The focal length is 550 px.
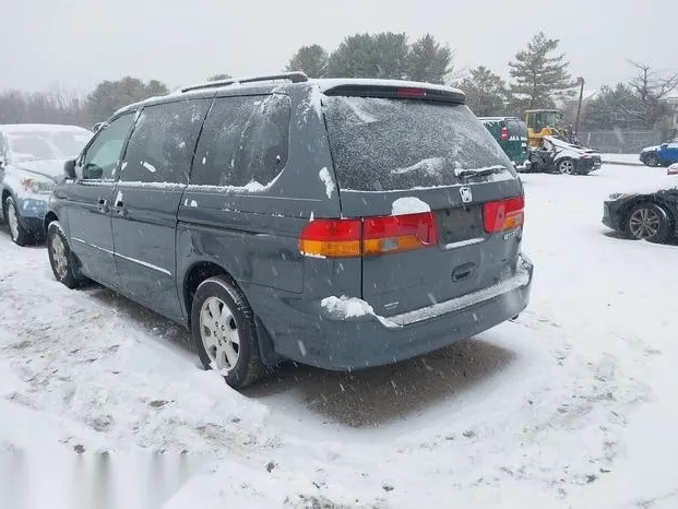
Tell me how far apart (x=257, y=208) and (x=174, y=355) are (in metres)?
1.58

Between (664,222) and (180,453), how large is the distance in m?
7.14

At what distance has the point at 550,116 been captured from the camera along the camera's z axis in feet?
78.9

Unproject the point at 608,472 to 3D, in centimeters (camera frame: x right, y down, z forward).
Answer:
(130, 105, 265)

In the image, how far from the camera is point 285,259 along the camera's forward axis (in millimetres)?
2878

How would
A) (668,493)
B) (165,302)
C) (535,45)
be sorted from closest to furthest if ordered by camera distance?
(668,493) < (165,302) < (535,45)

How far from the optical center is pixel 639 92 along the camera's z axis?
1812 inches

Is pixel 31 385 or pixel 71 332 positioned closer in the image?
pixel 31 385

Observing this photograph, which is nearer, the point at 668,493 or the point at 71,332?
the point at 668,493

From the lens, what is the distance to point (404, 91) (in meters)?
3.24

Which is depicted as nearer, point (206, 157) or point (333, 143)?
point (333, 143)

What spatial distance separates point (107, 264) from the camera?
4.67 meters

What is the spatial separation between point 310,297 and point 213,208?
0.94 m

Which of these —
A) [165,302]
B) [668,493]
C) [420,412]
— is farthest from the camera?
[165,302]

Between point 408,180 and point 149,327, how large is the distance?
2.79m

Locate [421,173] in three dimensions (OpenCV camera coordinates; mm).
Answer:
(454, -445, 3003)

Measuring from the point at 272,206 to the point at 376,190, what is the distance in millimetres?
573

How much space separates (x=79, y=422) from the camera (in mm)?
3085

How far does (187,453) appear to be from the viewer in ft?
9.20

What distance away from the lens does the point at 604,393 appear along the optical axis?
3.42m

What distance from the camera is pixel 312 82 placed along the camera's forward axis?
303cm

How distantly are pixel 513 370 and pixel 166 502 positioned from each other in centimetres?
238

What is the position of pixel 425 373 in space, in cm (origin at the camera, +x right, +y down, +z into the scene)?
(59, 81, 373)
